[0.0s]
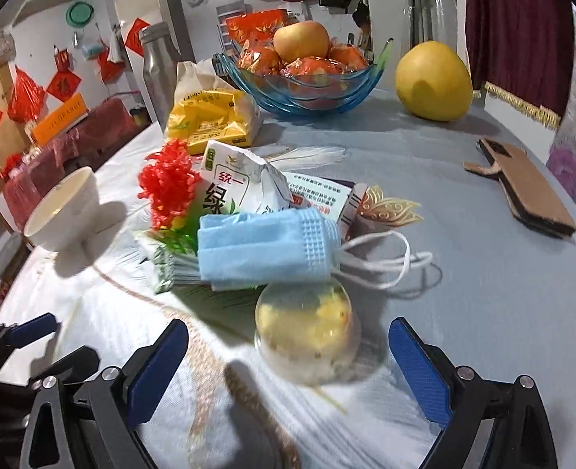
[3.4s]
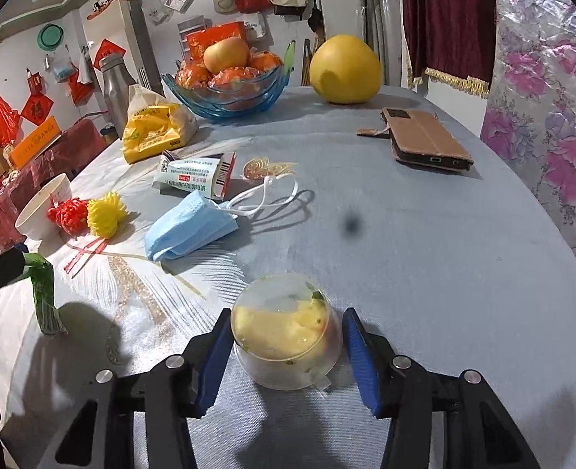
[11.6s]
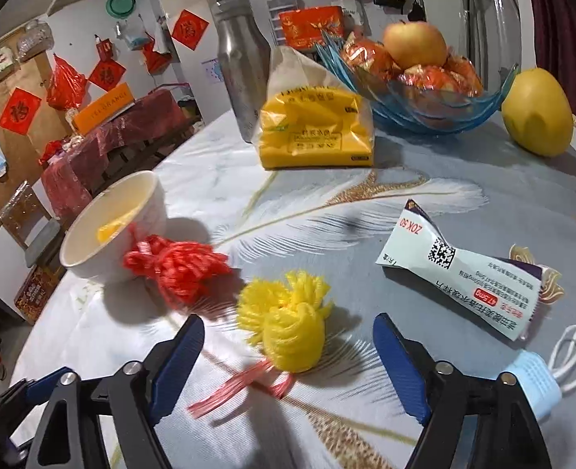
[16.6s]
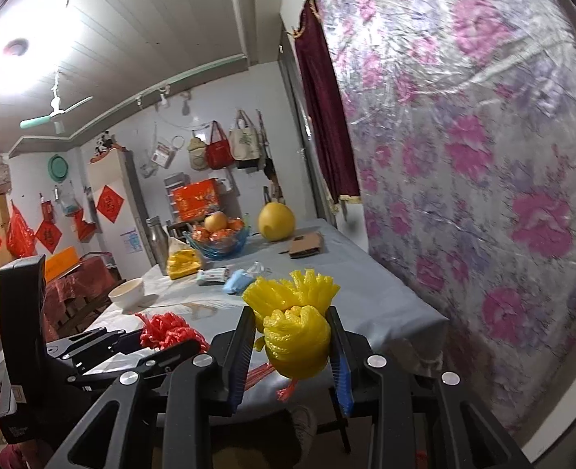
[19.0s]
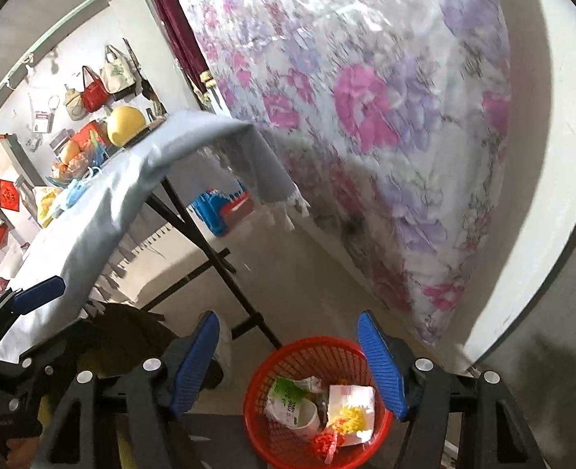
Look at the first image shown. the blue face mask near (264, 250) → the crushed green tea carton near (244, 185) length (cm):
5.3
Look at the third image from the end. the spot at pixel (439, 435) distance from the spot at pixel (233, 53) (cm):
36.3
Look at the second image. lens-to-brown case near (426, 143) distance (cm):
22.4
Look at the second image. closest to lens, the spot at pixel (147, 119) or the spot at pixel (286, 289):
spot at pixel (286, 289)
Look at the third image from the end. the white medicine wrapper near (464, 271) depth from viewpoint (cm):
10.2
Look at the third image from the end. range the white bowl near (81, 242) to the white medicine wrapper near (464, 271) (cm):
30.6
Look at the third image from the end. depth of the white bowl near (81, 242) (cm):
18.7
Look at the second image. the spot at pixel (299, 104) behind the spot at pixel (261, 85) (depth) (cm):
7.6
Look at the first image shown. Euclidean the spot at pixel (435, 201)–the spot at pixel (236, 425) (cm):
21.8
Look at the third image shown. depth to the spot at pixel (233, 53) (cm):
24.9
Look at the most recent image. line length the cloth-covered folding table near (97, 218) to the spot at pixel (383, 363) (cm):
24.9
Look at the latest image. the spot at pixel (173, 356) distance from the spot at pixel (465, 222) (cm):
23.1
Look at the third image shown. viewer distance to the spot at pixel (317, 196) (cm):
22.0
